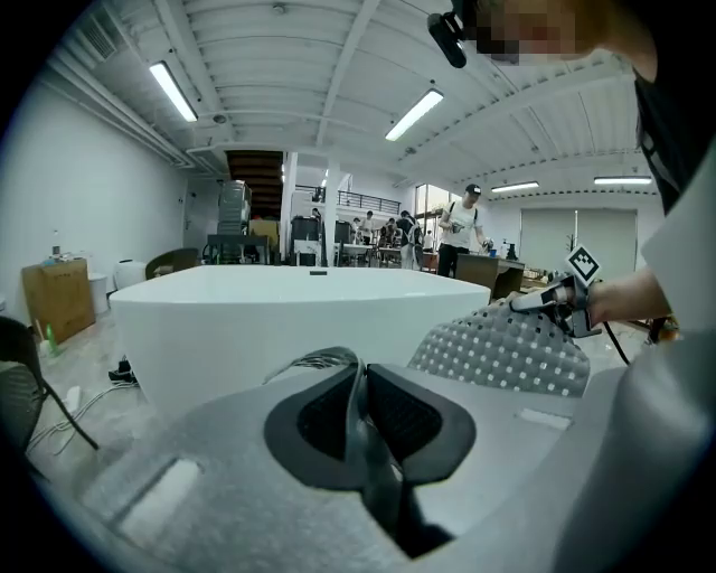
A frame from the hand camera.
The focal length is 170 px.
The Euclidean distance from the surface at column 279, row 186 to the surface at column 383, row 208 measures 3.69 m.
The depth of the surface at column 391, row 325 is 0.49 m.
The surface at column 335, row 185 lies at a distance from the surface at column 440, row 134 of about 2.10 m.
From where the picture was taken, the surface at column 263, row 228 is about 2.71 m away.
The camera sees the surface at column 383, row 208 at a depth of 5.91 m.
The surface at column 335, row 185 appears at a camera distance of 2.98 m.
